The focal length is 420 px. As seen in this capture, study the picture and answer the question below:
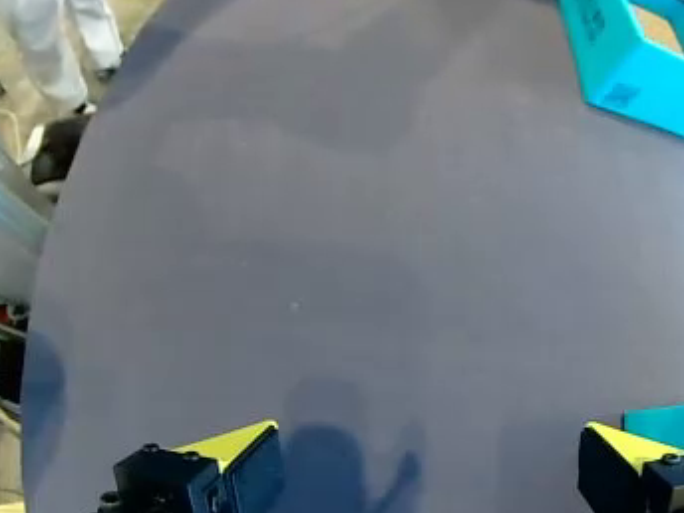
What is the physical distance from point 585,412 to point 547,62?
47.1 cm

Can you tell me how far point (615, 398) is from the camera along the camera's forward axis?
0.348m

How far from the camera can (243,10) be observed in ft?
1.684

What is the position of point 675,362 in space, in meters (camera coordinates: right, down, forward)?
(0.379, 0.123, 0.360)

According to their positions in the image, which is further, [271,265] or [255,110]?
[255,110]

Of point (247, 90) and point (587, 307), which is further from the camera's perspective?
point (247, 90)

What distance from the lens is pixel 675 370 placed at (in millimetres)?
356

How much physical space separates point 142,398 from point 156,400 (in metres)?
0.015

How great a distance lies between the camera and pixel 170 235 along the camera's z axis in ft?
1.312

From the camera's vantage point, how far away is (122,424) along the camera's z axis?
0.338m

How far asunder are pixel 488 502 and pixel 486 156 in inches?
14.25

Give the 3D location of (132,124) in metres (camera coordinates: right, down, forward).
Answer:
(-0.261, -0.158, 0.446)

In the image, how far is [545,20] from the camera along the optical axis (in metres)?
0.538

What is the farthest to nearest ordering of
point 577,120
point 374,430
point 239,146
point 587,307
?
point 577,120 → point 239,146 → point 587,307 → point 374,430

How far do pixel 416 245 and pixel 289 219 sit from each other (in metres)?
0.127

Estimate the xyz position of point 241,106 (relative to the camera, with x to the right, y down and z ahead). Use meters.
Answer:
(-0.121, -0.170, 0.453)

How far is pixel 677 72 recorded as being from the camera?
36.6cm

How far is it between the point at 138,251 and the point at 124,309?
59 mm

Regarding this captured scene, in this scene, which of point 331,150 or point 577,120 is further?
point 577,120

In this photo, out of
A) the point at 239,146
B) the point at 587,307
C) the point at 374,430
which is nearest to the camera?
the point at 374,430

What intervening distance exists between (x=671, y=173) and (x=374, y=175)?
424mm

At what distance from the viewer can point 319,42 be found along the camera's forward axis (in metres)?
0.491

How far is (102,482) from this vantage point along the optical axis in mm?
318
